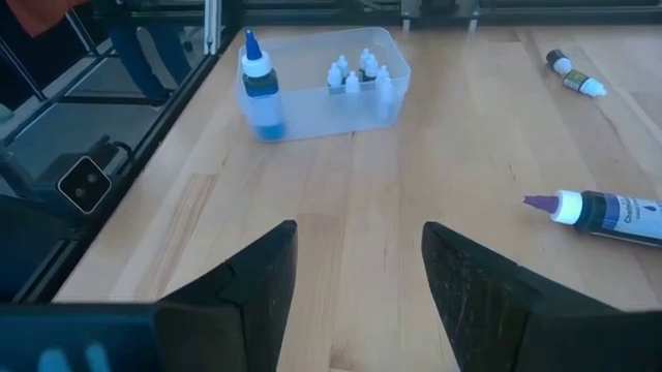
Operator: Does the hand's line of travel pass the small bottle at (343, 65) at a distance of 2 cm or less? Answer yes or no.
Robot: No.
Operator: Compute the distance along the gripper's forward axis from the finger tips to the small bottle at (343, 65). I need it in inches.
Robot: Roughly 13.6 in.
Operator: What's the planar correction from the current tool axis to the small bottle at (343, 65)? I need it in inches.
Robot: Right: 0.2 in; up: 1.9 in.
